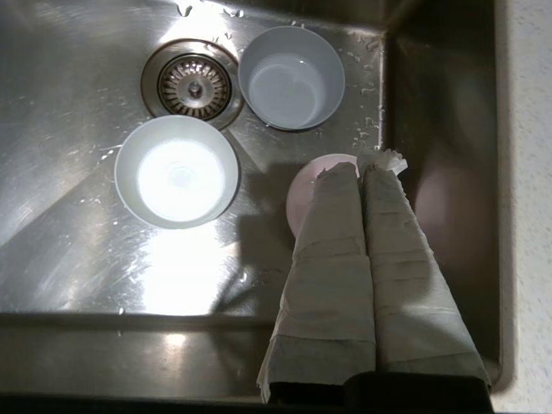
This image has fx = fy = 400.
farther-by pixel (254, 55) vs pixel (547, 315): 0.22m
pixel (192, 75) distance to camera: 0.50m
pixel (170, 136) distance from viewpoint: 0.46m
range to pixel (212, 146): 0.47m
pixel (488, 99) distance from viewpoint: 0.32m
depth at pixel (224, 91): 0.50m
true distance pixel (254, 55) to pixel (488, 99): 0.28m
